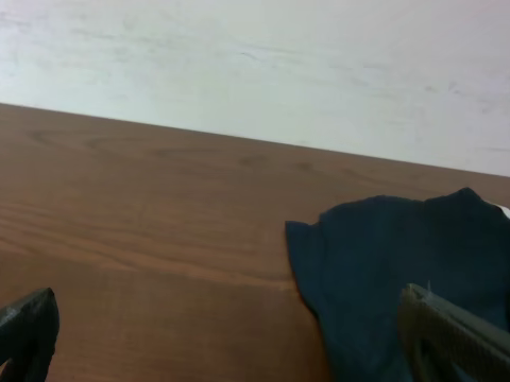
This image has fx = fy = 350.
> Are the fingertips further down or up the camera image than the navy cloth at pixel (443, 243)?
Down
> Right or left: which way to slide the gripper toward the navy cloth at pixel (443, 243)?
Right
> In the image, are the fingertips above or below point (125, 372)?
Above
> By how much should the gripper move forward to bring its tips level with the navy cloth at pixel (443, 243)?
24.5 centimetres
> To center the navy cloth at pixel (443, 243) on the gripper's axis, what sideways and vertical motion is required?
23.7 centimetres to the right, 13.7 centimetres down
